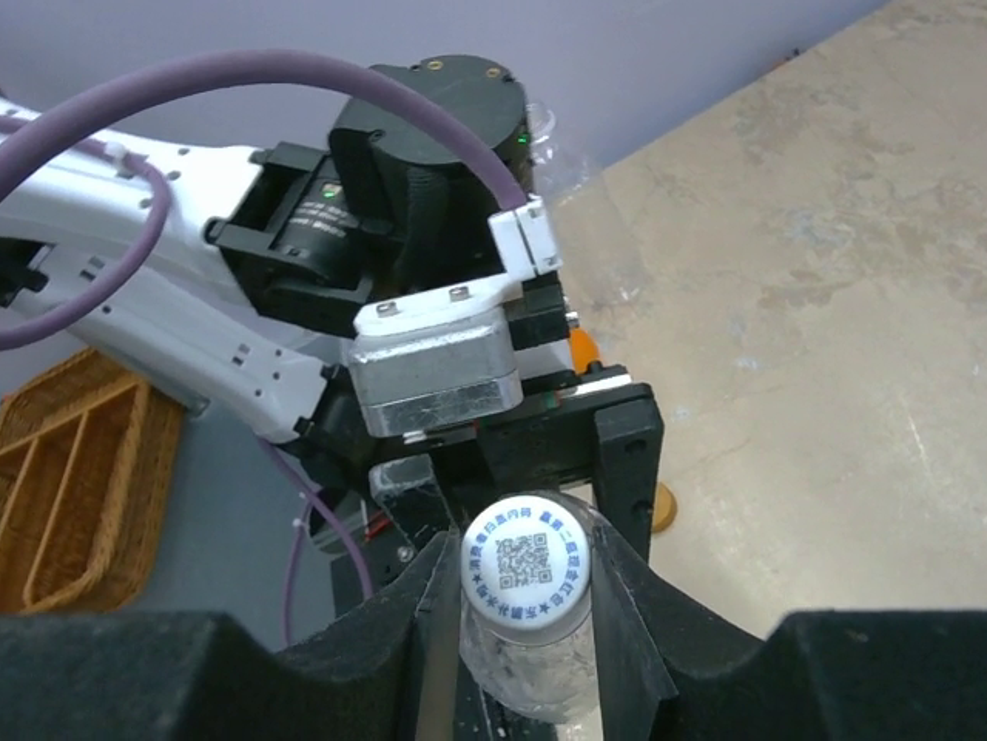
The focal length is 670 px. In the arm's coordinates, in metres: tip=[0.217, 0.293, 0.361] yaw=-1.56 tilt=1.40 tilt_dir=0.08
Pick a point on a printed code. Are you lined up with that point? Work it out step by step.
Printed code: at (523, 551)
Where the gripper would land if it went straight down: (526, 543)
Error right in the picture ≈ 0.001 m
Error up in the picture ≈ -0.003 m
Picture right, in the arm's axes = (cos(yaw), sin(yaw)) = (cos(-1.56), sin(-1.56)) = (0.011, -1.000)
Picture up, in the arm's axes = (-sin(yaw), cos(yaw)) = (1.000, 0.011)
Move = error right * picture right + error up * picture up = 0.001 * (0.011, -1.000) + (-0.003) * (1.000, 0.011) = (-0.003, -0.001) m
Goal = tip + move = (0.217, 0.293) + (-0.003, -0.001) = (0.214, 0.292) m
Length of the move = sqrt((-0.003)^2 + (-0.001)^2) = 0.003 m
Lined up (within 0.02 m)? 0.003 < 0.02, so yes
